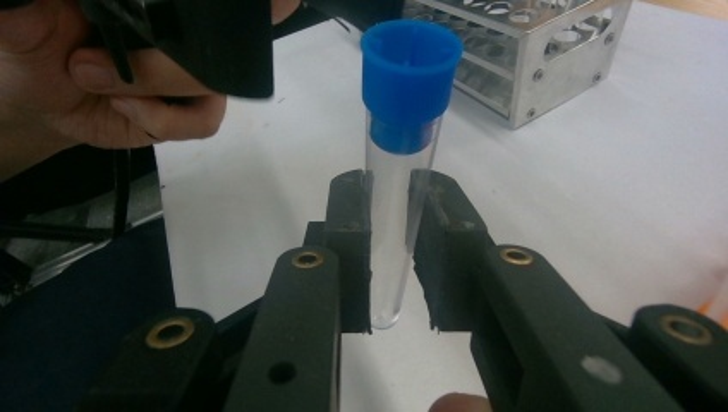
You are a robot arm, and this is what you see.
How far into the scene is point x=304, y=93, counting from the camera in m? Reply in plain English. Maybe 0.371 m.
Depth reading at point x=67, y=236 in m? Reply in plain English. It's 1.186 m away.
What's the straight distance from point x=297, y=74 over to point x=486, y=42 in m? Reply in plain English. Somewhere around 0.205 m.
